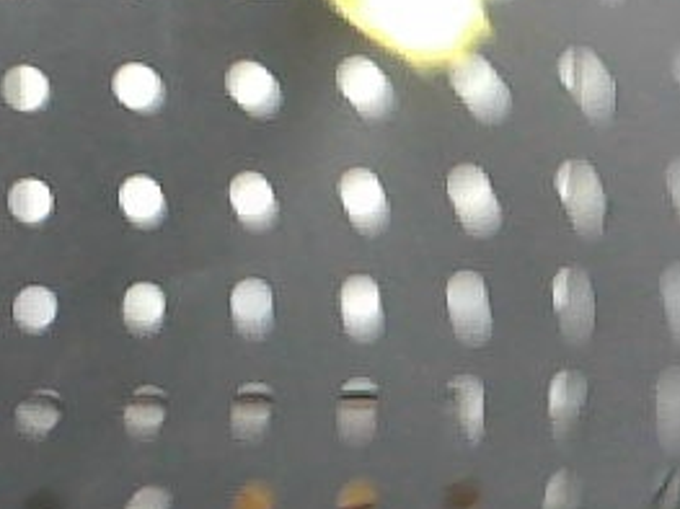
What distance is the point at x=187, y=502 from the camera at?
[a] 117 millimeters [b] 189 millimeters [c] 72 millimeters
[b]
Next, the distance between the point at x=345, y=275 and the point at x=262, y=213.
15 millimeters
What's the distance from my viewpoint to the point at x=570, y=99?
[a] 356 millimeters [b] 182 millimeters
[b]
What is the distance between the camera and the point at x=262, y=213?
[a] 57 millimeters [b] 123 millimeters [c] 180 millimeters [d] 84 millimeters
[c]
